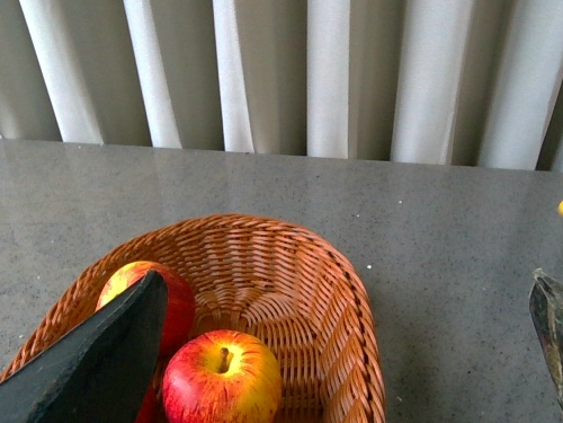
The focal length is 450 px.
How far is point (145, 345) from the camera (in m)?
0.09
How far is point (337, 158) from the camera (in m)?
0.69
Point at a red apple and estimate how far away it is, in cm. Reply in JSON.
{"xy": [222, 380], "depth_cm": 26.0}
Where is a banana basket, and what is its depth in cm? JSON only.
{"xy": [265, 276], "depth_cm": 42.2}
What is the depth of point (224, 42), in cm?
59.7
